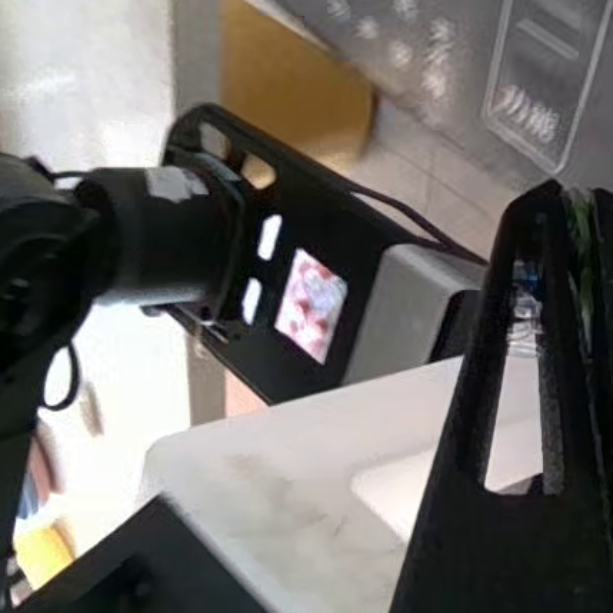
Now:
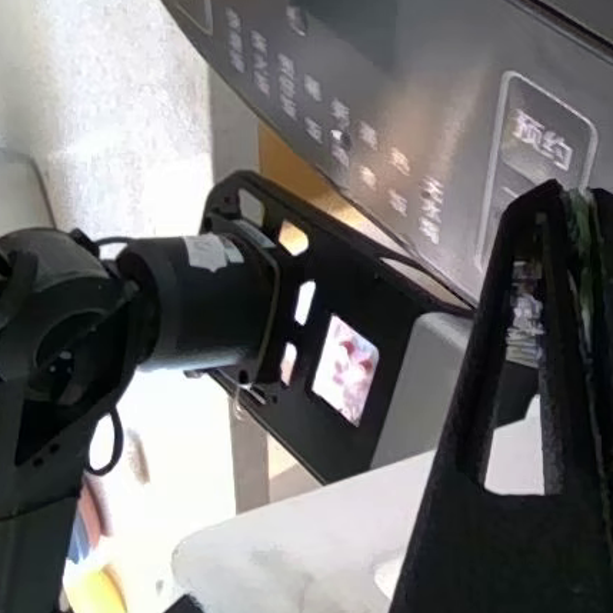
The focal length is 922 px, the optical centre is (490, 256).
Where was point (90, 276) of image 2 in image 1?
[49, 201]
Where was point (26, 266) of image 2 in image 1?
out of view
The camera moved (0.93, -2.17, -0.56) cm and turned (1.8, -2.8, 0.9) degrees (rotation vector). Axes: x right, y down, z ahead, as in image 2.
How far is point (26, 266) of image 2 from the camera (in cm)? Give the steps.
In image 1: out of view, so can't triangulate
Depth ≈ 46.6 cm
